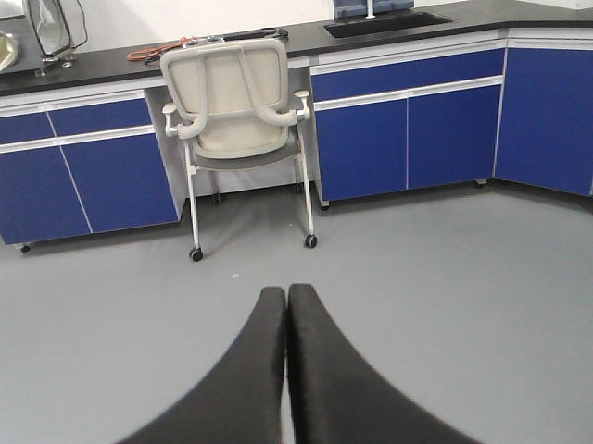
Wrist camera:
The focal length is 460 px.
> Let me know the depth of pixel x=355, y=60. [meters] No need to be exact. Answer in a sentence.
That's 1.8 m.
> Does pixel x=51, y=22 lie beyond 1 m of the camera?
Yes
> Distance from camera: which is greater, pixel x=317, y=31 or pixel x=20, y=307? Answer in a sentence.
Pixel x=317, y=31 is deeper.
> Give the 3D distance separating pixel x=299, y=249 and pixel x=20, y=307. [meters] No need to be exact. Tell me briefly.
Somewhere around 1.1 m.
